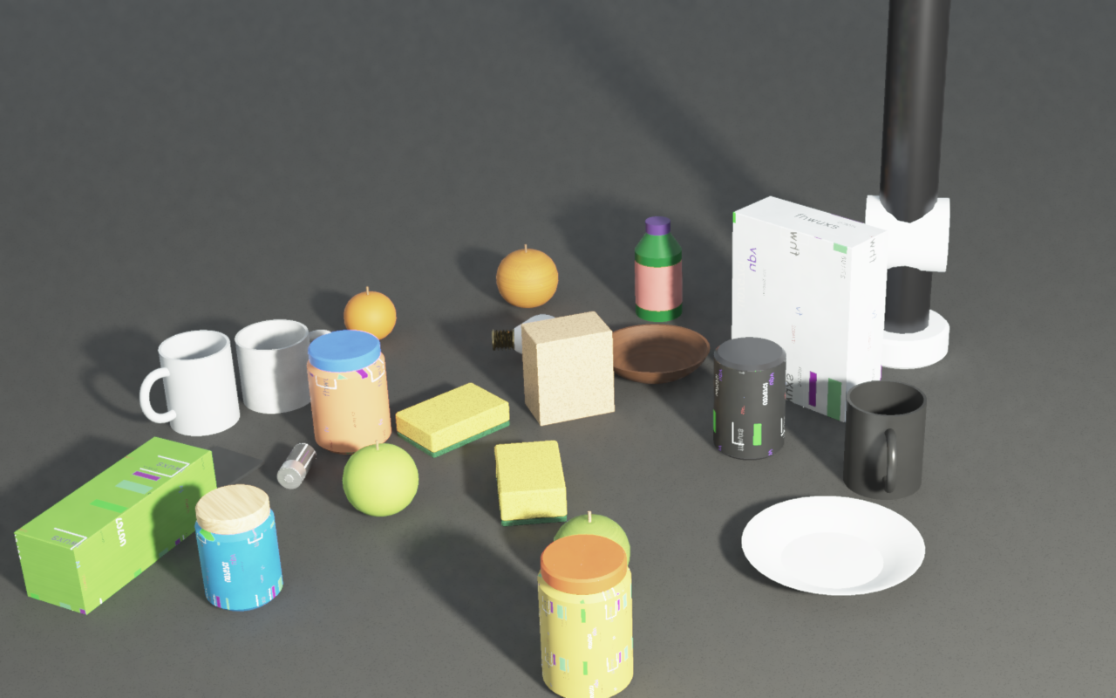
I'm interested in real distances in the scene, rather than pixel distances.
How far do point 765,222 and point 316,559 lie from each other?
591mm

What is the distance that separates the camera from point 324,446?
174.8 cm

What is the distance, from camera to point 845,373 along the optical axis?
5.721 feet

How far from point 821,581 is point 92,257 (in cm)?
121.9

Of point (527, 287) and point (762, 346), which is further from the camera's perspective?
point (527, 287)

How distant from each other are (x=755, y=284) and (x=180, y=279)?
819mm

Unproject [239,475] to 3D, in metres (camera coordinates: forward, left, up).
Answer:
(1.711, 0.331, -0.131)

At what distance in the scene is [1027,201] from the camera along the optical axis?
2.327 meters

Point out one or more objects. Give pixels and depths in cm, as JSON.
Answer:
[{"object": "mug", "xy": [194, 384], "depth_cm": 177.1}, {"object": "can", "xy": [749, 398], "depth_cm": 166.9}]

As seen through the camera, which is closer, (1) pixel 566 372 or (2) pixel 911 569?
(2) pixel 911 569

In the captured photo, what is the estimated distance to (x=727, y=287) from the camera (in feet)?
6.887

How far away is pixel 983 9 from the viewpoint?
3.257m

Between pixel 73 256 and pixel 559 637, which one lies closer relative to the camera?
pixel 559 637

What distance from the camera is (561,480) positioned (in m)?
1.609

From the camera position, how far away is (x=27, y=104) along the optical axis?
2927 mm

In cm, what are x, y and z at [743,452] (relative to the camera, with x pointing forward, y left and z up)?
(169.8, -19.1, -10.6)

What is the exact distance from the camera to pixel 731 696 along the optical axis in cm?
136.0

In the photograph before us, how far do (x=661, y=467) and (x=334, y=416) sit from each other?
0.345 meters
